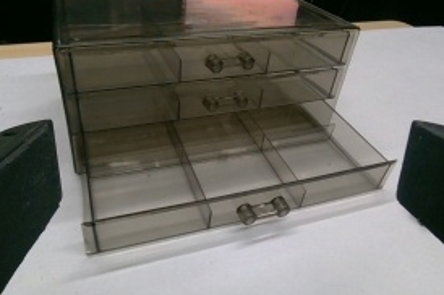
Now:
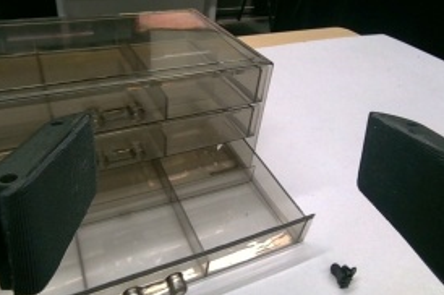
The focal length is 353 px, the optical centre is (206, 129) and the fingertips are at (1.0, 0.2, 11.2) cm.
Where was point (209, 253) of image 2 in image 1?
[307, 182]
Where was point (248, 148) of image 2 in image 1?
[328, 108]
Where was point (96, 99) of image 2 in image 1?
[212, 48]
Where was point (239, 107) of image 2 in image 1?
[323, 69]
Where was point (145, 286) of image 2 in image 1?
[254, 204]
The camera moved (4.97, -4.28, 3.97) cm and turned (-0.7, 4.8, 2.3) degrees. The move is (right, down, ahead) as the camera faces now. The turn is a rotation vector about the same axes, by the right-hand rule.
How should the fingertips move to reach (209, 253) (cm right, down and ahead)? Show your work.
Match in image 1: (307, 182)
Lens distortion: small
With the camera's turn undone = (307, 182) rotated by (0.7, -4.8, -2.3) degrees = (277, 173)
Parallax in y = 173 - 253 = -80 px
Pixels from centre = 173 - 129 = 44 px
Depth = (focal length * move down - pixels from centre * move ahead) / parallax = (353 * (-4.28) - 44 * 3.97) / (-80) = (-1510.84 - 174.68) / (-80) = -1685.52 / (-80) = 21.1 cm
Right of the camera = (x - centre x) * depth / focal length = (209 - 206) * 21.1 / 353 = 0.2 cm
Down from the camera = (y - centre y) * depth / focal length = (253 - 129) * 21.1 / 353 = 7.4 cm
Offset = (right, down, depth) - fingertips = (0.2, 7.4, 21.1) - (1.0, 0.2, 11.2) = (-0.8, 7.2, 9.9) cm
Would the fingertips close on that exact spot? no
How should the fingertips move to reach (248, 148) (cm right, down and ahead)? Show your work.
Match in image 1: (328, 108)
Lens distortion: small
With the camera's turn undone = (328, 108) rotated by (0.7, -4.8, -2.3) degrees = (295, 100)
Parallax in y = 100 - 148 = -48 px
Pixels from centre = 100 - 129 = -29 px
Depth = (focal length * move down - pixels from centre * move ahead) / parallax = (353 * (-4.28) - (-29) * 3.97) / (-48) = (-1510.84 - (-115.13)) / (-48) = -1395.71 / (-48) = 29.1 cm
Right of the camera = (x - centre x) * depth / focal length = (248 - 206) * 29.1 / 353 = 3.5 cm
Down from the camera = (y - centre y) * depth / focal length = (148 - 129) * 29.1 / 353 = 1.6 cm
Offset = (right, down, depth) - fingertips = (3.5, 1.6, 29.1) - (1.0, 0.2, 11.2) = (2.5, 1.4, 17.9) cm
Would the fingertips close on that exact spot? no
